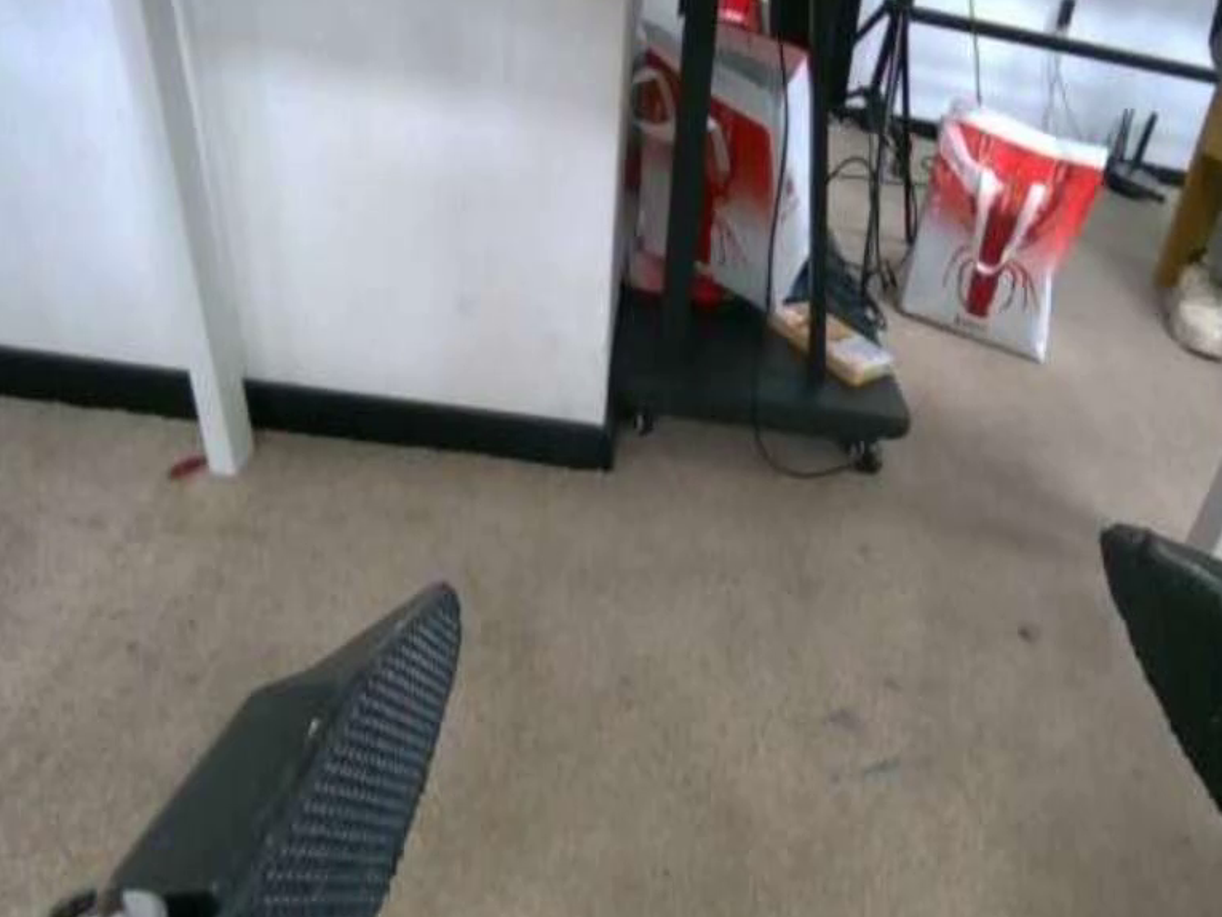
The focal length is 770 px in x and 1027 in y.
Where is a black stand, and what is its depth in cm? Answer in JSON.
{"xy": [713, 363], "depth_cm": 107.9}
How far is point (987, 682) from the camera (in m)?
0.840
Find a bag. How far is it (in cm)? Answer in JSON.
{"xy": [1011, 187], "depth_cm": 139.1}
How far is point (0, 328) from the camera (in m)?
0.877
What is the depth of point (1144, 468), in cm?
126.0
